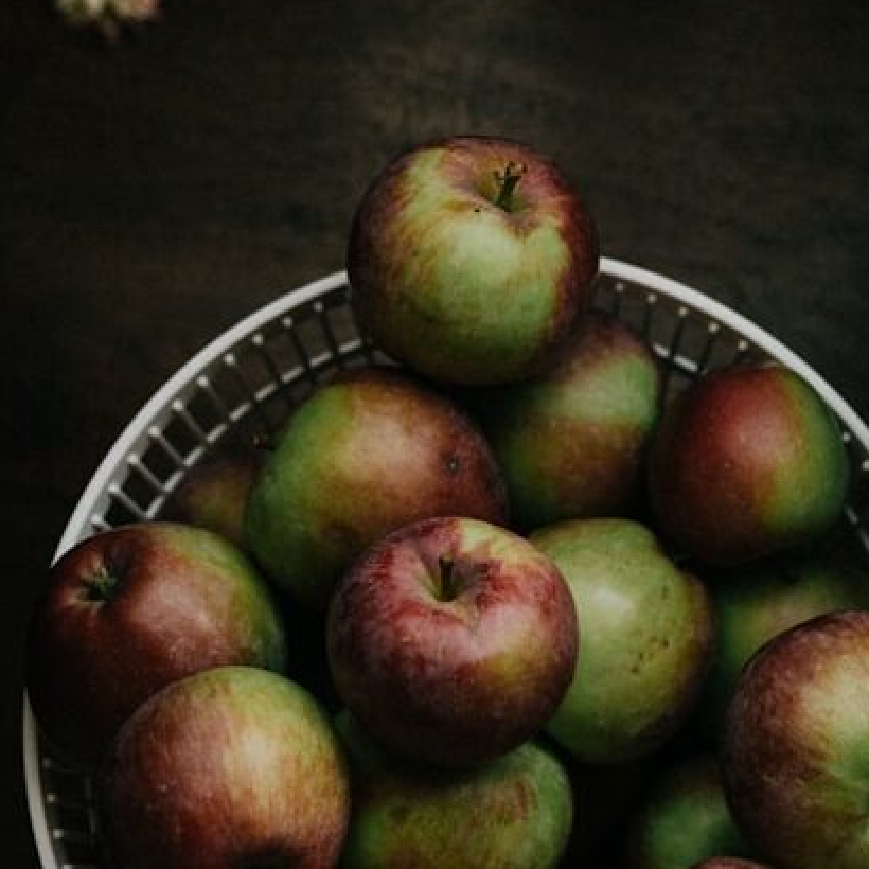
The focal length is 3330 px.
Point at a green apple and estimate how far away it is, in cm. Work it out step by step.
Pixel: (363, 477)
Opposite edges: (246, 545), (469, 418)
Span in the image = √((469 - 246)² + (545 - 418)²) = 257 px
True span ≈ 6.9 cm
Distance = focal length · true span / span in the image = 3330 · 6.9 / 257 = 89.4 cm
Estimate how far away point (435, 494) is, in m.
0.893
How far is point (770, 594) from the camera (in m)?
0.928
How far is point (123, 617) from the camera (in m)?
0.880
